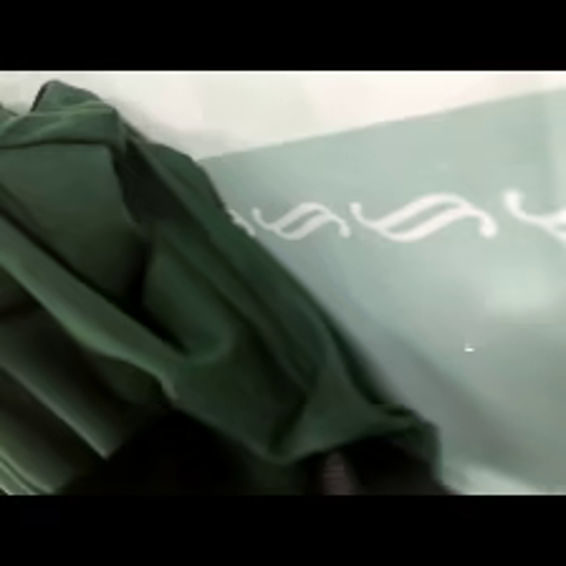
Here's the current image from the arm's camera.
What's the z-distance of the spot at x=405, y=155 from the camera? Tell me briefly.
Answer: The camera depth at the spot at x=405, y=155 is 10.7 cm.
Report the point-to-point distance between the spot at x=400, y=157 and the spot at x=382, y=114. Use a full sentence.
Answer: The real-world distance between the spot at x=400, y=157 and the spot at x=382, y=114 is approximately 0.8 cm.
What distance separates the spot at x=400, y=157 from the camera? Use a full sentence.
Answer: The camera sees the spot at x=400, y=157 at a depth of 10.7 cm.
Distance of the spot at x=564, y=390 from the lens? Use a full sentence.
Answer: From where the picture was taken, the spot at x=564, y=390 is about 10.5 cm away.
